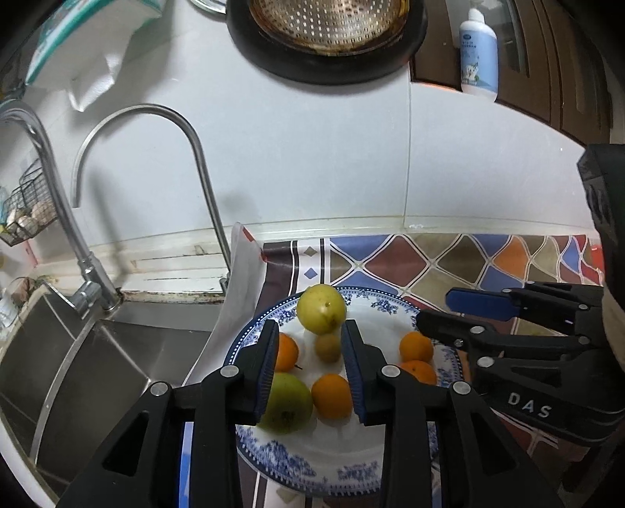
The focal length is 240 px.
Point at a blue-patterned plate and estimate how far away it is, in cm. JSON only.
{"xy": [326, 457], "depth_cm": 13.5}
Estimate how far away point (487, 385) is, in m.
0.061
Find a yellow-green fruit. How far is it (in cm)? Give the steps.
Position in the image: (322, 311)
Edges: (303, 326), (338, 292)
Span in pixels = sqrt((338 - 303)^2 + (326 - 292)^2) = 49 px
Actual span ≈ 4.6 cm
Distance from the camera = focal length * actual span / span in pixels = 240 * 4.6 / 49 = 22.5 cm
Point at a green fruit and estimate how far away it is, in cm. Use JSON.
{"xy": [289, 404], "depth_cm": 14.5}
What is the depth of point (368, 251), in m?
0.307
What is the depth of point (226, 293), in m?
0.219
